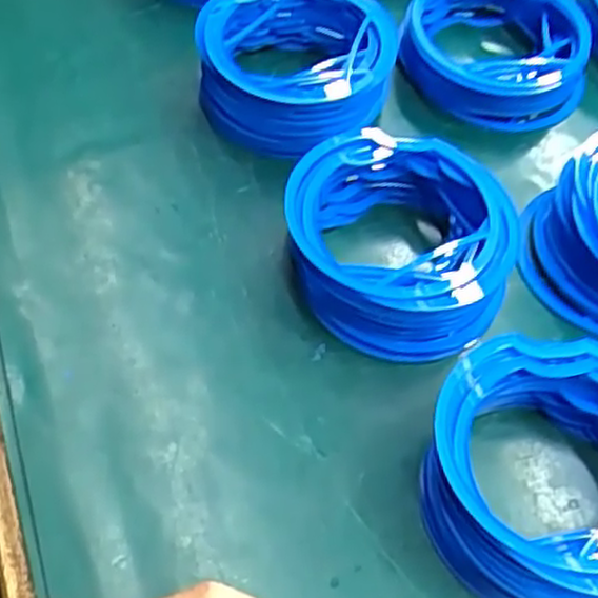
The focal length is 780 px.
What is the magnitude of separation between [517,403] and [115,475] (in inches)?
6.78

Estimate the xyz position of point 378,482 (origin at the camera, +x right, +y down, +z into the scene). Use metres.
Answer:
(0.032, 0.076, 0.322)

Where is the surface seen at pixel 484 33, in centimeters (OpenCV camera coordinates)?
(11.0, -16.0, 49.8)

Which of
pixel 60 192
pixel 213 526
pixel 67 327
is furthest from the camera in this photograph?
pixel 60 192

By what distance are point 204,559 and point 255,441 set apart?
0.176 feet

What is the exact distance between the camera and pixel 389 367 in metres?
0.36

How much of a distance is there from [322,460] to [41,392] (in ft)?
0.41

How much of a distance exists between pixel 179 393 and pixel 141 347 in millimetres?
28

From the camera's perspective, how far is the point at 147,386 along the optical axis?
0.33 m

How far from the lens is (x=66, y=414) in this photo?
32.1cm

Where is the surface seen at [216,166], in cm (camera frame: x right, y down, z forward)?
(-4.3, -6.8, 40.3)

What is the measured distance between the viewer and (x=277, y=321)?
357 mm

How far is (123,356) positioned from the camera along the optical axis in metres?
0.34

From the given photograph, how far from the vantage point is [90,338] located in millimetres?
340

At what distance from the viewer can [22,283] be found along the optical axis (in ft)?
1.15

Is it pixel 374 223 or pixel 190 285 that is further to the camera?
pixel 374 223

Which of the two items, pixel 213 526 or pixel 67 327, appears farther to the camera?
pixel 67 327

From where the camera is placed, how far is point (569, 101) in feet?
1.49

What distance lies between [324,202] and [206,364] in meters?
0.10

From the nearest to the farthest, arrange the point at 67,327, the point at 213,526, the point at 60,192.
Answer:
the point at 213,526, the point at 67,327, the point at 60,192

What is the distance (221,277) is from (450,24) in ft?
0.77

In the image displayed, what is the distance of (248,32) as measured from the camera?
0.44m

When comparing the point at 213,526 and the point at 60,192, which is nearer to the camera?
the point at 213,526
